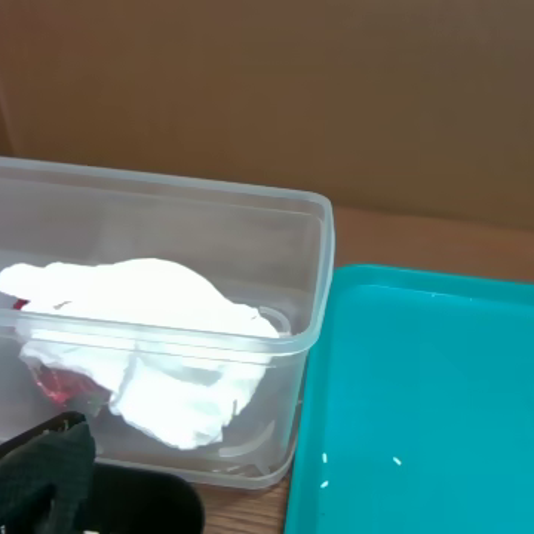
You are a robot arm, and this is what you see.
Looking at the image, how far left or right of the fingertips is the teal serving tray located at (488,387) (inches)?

Should be 4.6 in right.

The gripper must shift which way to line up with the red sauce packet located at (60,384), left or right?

Confirmed: left.

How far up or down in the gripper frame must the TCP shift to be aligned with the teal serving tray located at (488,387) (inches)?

It's 6.3 in down.

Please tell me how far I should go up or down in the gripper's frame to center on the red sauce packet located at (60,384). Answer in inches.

Move 3.7 in down.

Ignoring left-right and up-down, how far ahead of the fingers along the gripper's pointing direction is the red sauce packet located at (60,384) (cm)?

Approx. 12.8 cm.

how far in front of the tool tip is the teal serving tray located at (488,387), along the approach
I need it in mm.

About 206 mm along the axis.

